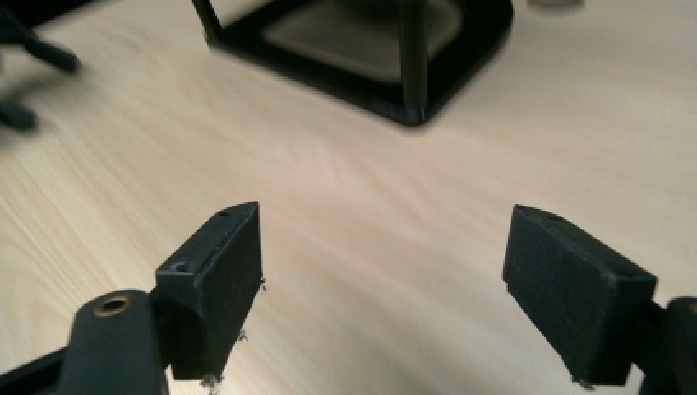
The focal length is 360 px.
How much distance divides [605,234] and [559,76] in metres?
0.136

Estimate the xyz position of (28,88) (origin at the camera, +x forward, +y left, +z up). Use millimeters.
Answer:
(390, 351, 120)

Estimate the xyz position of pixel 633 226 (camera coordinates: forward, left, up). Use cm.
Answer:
(18.0, -14.5, -1.5)

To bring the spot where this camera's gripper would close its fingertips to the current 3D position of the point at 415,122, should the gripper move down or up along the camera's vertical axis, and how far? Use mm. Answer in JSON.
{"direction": "up", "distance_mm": 57}

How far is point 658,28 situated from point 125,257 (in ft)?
1.366

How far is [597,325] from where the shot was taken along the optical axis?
0.215 ft

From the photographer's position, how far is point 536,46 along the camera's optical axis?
0.285m

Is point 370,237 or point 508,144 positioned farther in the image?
point 508,144

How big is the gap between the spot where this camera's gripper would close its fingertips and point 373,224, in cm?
9.4

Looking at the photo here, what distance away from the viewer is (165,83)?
1.137ft

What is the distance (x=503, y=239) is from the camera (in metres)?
0.187

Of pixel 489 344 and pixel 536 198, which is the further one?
pixel 536 198

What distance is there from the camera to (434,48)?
0.308 m

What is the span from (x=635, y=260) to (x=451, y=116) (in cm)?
13.6

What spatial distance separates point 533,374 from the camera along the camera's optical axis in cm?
14.8

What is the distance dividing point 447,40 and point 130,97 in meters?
0.300

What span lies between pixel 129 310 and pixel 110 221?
0.717ft

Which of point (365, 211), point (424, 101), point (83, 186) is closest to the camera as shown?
point (365, 211)

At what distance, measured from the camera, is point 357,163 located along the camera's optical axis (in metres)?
0.237

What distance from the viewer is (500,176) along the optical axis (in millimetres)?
212

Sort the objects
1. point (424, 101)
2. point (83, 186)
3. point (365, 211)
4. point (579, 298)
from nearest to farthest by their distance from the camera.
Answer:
point (579, 298), point (365, 211), point (424, 101), point (83, 186)

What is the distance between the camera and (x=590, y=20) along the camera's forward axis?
0.973ft

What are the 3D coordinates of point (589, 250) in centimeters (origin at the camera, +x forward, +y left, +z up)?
(7.0, -4.8, -1.1)

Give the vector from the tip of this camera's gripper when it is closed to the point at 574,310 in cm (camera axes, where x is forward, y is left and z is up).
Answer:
(-4.1, -3.7, -1.6)

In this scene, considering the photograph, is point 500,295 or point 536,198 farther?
point 536,198

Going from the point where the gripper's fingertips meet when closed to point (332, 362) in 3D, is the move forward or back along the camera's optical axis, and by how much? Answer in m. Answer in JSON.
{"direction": "forward", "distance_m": 0.050}
